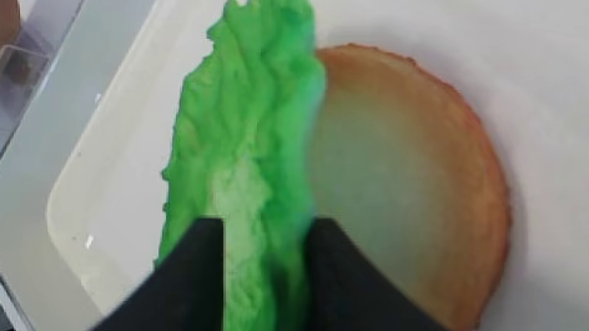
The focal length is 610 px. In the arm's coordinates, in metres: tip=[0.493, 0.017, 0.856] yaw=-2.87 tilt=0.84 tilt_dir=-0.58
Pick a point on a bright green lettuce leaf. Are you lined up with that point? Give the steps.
Bright green lettuce leaf: pixel (251, 101)
Going straight down, the gripper lands at: (261, 258)
Offset right in the image ≈ 0.000 m
Offset up in the image ≈ 0.031 m
Image right, in the arm's axes = (cos(yaw), sin(yaw)) = (cos(-2.87), sin(-2.87)) = (-0.963, -0.268)
Image up, in the arm's axes = (-sin(yaw), cos(yaw)) = (0.268, -0.963)
Move = offset right × image right + offset up × image up = 0.000 × (-0.963, -0.268) + 0.031 × (0.268, -0.963) = (0.008, -0.030) m
New position = tip + move = (0.493, 0.017) + (0.008, -0.030) = (0.501, -0.013) m
Distance to move = √(0.008² + (-0.030)²) = 0.031 m
Lined up (within 0.02 m)? 0.031 ≥ 0.02, so no
